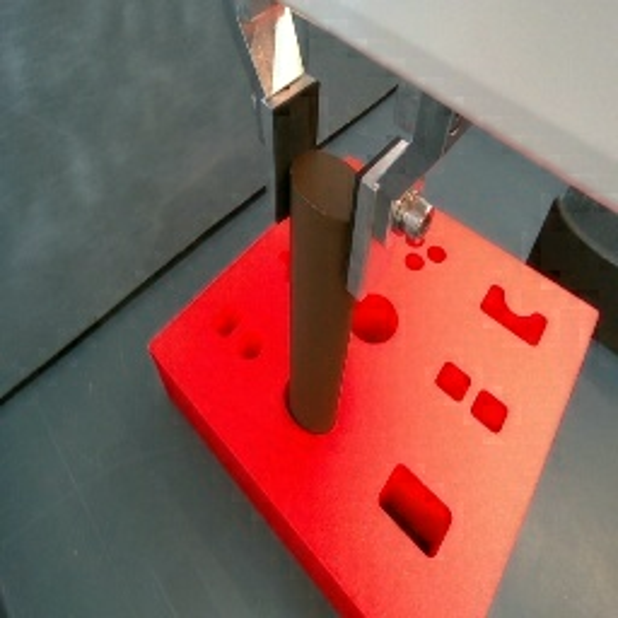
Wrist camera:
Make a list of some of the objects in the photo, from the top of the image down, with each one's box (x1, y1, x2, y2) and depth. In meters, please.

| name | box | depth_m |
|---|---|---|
| black plastic part | [529, 200, 618, 352] | 0.305 |
| red block with holes | [152, 212, 596, 618] | 0.246 |

